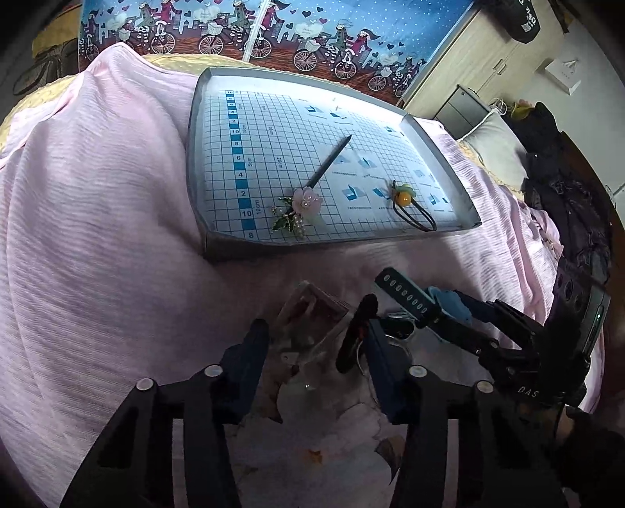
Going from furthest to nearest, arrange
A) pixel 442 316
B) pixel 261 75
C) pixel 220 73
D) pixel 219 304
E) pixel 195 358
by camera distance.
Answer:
pixel 261 75, pixel 220 73, pixel 442 316, pixel 219 304, pixel 195 358

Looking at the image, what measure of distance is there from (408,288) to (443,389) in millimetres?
89

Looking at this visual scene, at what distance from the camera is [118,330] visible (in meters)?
0.09

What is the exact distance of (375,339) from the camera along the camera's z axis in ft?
0.32

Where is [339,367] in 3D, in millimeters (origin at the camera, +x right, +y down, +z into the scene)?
(15, 60, 128)

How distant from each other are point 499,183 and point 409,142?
0.56 meters

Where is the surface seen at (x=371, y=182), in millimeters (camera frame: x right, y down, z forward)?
(64, -89, 250)

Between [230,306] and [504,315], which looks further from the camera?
[504,315]

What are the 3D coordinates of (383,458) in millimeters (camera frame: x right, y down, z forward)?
(39, 110, 98)

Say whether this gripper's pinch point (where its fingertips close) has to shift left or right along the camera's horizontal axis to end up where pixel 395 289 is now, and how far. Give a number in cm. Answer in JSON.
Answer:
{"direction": "right", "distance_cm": 5.4}

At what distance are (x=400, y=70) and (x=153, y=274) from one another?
1189 mm

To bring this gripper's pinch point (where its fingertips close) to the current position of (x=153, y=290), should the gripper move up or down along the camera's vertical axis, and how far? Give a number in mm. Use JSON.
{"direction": "up", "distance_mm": 20}

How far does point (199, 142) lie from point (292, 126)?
0.11 m

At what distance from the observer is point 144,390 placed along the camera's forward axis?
6.0 centimetres

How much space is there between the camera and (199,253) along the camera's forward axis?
0.13m

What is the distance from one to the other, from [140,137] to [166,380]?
19.4cm

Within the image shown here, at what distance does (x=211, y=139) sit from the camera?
0.611ft

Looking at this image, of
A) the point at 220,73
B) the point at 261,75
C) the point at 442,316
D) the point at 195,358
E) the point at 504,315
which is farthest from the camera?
the point at 261,75

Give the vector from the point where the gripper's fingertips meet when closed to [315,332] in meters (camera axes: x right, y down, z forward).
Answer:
(0.001, 0.007, 0.010)

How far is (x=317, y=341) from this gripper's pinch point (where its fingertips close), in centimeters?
1.5

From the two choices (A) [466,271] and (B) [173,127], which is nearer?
(B) [173,127]

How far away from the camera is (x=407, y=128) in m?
0.36

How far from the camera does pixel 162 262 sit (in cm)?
12.0

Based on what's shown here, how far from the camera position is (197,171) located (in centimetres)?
15.6

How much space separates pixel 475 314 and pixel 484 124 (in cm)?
94.9

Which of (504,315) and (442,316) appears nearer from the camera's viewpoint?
(442,316)

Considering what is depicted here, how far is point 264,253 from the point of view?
150mm
